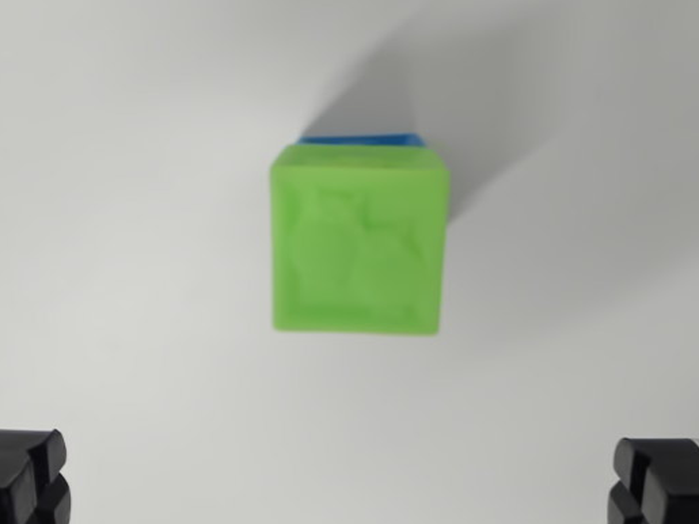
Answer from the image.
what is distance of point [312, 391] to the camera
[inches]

Roughly 13.6 inches.

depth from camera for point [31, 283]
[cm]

It's roughly 33.2 centimetres from the lens.

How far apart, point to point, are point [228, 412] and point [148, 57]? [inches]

6.9 inches or so.

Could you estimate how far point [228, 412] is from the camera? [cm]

Approximately 35.0 centimetres.

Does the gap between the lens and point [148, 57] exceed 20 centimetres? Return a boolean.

True

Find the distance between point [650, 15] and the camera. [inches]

Around 11.5 inches.

